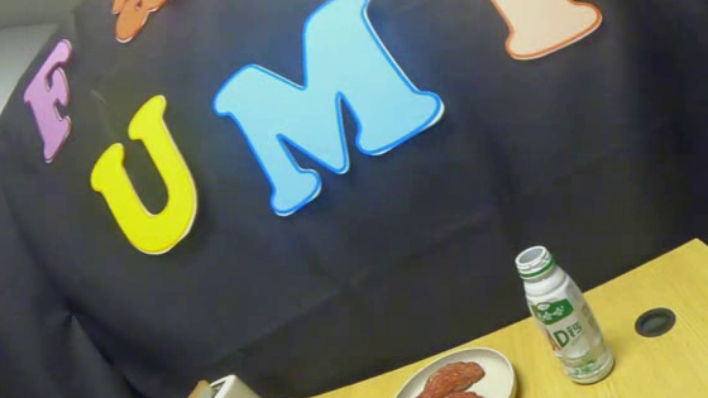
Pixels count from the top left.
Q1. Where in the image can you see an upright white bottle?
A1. (x=567, y=317)

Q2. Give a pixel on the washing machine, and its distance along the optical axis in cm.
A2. Not in view

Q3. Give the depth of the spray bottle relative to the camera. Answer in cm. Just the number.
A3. Not in view

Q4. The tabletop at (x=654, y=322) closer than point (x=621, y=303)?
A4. Yes

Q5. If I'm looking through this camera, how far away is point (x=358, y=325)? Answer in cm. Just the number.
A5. 70.4

